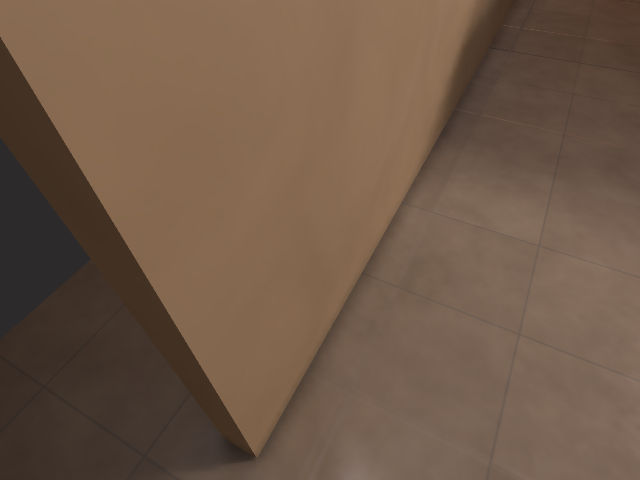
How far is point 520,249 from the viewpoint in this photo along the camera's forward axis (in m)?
1.096

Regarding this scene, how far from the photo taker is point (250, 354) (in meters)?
0.578

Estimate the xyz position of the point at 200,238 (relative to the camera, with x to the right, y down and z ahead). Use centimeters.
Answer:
(-11.3, -0.1, 37.8)

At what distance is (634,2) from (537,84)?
121.4cm

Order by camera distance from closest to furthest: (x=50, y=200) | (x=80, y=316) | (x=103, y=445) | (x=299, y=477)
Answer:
1. (x=50, y=200)
2. (x=299, y=477)
3. (x=103, y=445)
4. (x=80, y=316)

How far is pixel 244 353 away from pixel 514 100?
1544mm

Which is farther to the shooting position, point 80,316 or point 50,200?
point 80,316

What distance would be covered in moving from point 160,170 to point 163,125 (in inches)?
1.33

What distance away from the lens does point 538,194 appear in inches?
48.73

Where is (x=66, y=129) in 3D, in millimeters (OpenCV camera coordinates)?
(-146, -63, 230)

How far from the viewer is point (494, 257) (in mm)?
1081

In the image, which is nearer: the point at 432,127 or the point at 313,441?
the point at 313,441

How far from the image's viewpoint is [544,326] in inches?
37.05

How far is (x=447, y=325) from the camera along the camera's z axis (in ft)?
3.122

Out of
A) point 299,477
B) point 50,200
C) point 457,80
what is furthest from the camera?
point 457,80

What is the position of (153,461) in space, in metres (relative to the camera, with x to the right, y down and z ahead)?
(-0.325, 0.432, 0.779)

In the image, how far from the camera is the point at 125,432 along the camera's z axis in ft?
2.679

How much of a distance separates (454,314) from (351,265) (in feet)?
0.926

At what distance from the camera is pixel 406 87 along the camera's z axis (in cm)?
84.7

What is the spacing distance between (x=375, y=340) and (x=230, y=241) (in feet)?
1.968

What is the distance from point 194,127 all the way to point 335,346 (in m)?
0.705

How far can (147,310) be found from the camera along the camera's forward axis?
1.319 ft

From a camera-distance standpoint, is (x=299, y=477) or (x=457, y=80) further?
(x=457, y=80)
